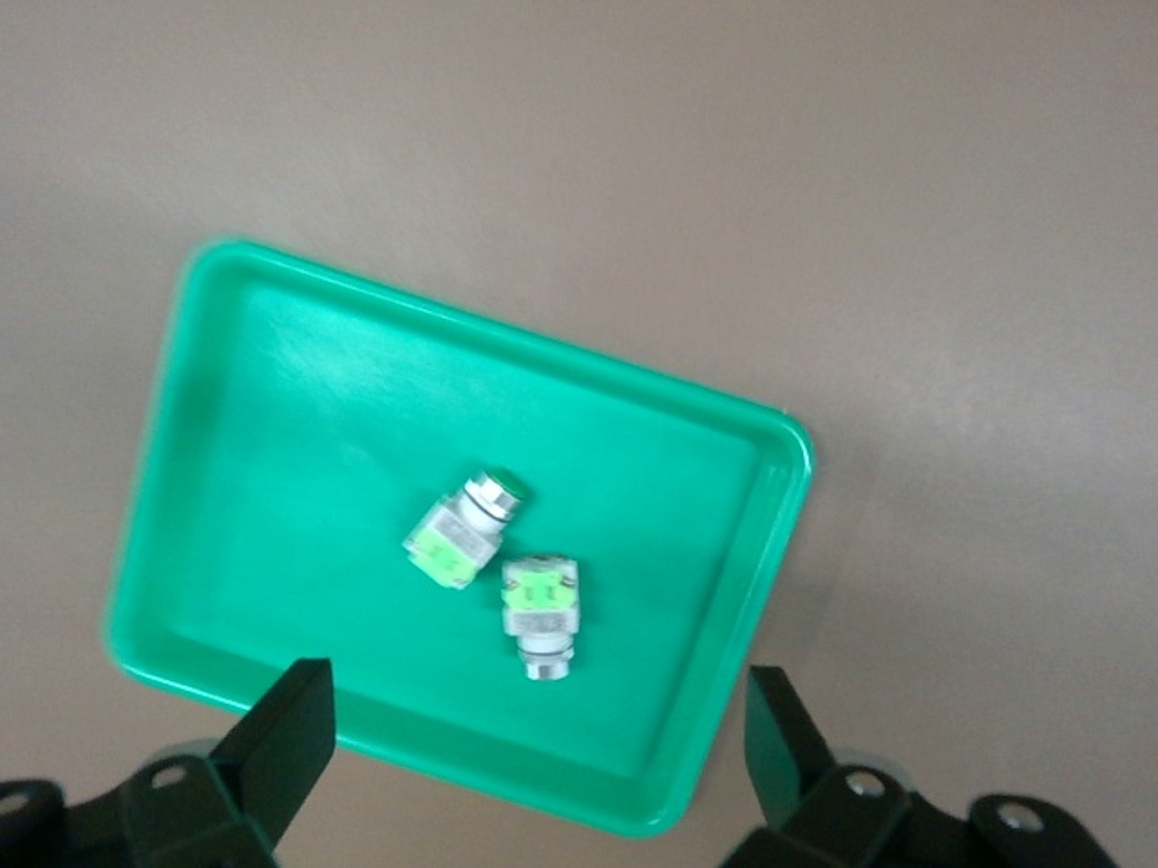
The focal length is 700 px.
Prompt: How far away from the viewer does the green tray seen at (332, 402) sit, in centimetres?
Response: It's roughly 38.5 centimetres from the lens.

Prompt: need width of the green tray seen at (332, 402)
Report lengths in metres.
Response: It measures about 0.336 metres.

